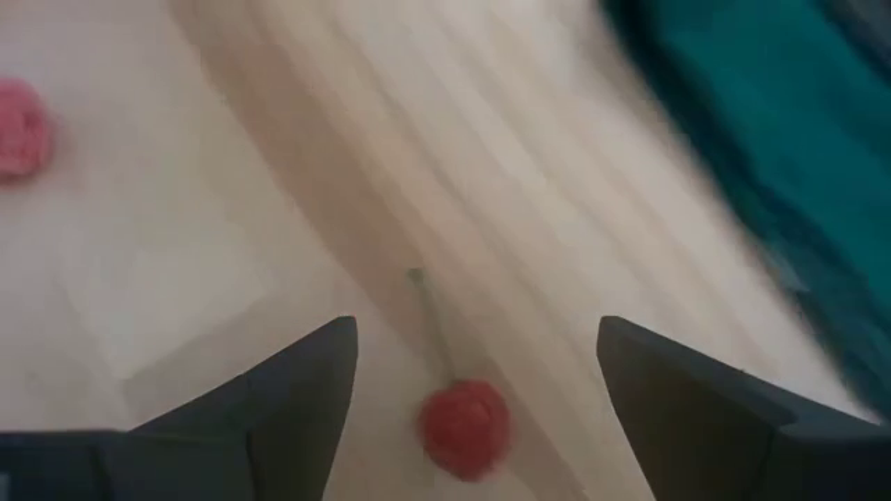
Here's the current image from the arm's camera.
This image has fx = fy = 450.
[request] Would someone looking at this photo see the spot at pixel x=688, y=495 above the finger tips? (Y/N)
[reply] N
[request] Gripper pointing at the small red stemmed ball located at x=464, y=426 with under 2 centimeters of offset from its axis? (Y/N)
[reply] N
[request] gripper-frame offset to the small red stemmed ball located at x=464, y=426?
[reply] left by 0.4 centimeters; down by 3.7 centimeters; forward by 0.9 centimeters
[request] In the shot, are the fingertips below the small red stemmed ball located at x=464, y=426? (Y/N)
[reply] N
